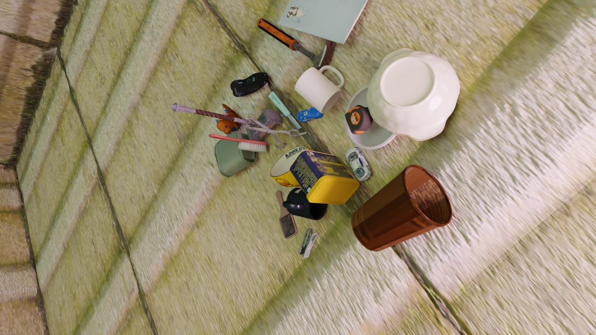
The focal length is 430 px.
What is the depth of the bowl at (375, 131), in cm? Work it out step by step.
Edges: (354, 94), (384, 146)
Physical size: about 13.5 cm
Apparent size = sqrt((384 - 354)^2 + (146 - 94)^2) = 60 px
Distance from the camera = focal length * physical size / apparent size = 430 * 13.5 / 60 = 96.8 cm
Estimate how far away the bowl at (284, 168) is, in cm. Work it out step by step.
Edges: (296, 146), (296, 186)
Physical size: about 10.3 cm
Apparent size = 186 - 146 = 40 px
Distance from the camera = focal length * physical size / apparent size = 430 * 10.3 / 40 = 110.7 cm
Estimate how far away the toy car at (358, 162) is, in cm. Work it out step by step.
Edges: (350, 148), (366, 180)
Physical size: about 8.5 cm
Apparent size = sqrt((366 - 350)^2 + (180 - 148)^2) = 36 px
Distance from the camera = focal length * physical size / apparent size = 430 * 8.5 / 36 = 101.5 cm
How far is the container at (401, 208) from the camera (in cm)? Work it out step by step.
Edges: (351, 226), (444, 190)
Physical size: about 20.4 cm
Apparent size = sqrt((444 - 351)^2 + (226 - 190)^2) = 100 px
Distance from the camera = focal length * physical size / apparent size = 430 * 20.4 / 100 = 87.7 cm
